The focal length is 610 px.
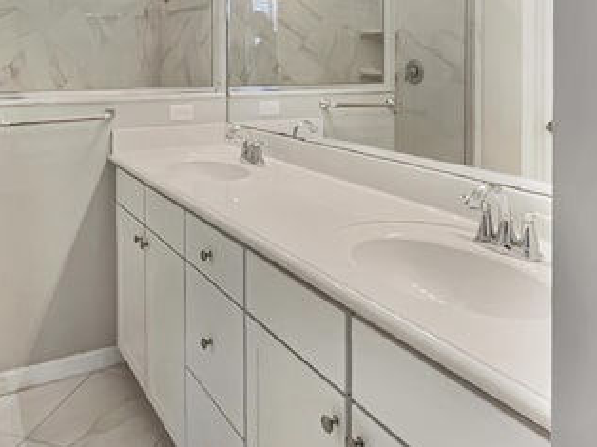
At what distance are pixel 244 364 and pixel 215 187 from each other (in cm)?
61

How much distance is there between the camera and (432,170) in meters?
1.55

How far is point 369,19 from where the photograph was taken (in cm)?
175

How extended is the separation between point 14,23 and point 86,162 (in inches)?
23.4

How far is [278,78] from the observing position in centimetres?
227

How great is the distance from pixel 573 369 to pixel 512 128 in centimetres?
91

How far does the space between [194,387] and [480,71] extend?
1063 millimetres

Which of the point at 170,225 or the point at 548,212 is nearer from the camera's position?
the point at 548,212

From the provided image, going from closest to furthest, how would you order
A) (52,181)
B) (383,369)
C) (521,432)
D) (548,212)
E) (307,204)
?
(521,432) < (383,369) < (548,212) < (307,204) < (52,181)

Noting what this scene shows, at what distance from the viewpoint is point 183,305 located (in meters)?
1.68

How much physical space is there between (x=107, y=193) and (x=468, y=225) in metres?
1.53

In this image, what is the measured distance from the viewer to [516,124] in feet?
4.33

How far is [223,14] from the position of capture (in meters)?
2.55

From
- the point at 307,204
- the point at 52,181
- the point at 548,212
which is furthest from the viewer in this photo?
the point at 52,181

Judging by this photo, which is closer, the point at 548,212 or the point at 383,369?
the point at 383,369

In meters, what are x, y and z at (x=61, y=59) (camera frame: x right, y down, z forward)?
(-0.94, -0.65, 2.31)

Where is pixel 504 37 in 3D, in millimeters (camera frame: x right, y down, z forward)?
(442, -405, 1314)

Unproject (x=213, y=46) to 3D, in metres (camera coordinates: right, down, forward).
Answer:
(-0.37, -0.78, 2.58)

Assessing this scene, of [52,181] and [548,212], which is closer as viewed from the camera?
[548,212]

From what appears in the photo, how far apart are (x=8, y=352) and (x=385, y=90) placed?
1.71 meters

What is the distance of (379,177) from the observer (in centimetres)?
173

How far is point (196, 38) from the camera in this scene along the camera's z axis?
258 cm

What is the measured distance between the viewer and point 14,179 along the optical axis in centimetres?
221
